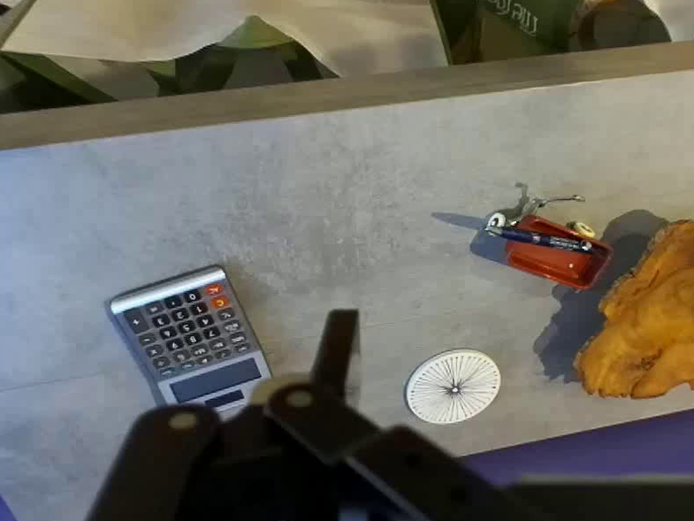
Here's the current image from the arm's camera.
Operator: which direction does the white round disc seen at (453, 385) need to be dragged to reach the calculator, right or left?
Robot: Left
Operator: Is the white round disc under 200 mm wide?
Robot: Yes
